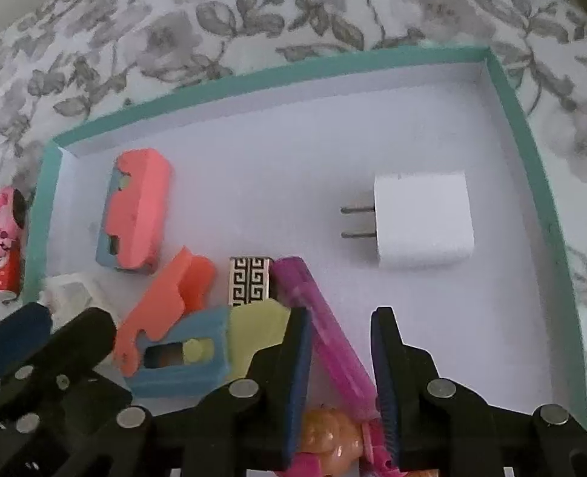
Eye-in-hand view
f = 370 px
Q1. How far from the camera would you say point [514, 306] is?
A1. 157 millimeters

Q2. What's the camera depth reading for point [396, 441]?
A2. 70 millimeters

Q3. does point [531, 400] sit closer to the lens than point [325, 20] does
A3. yep

Q4. For this photo, is point [486, 54] or point [79, 9] closer to the camera?
A4. point [486, 54]

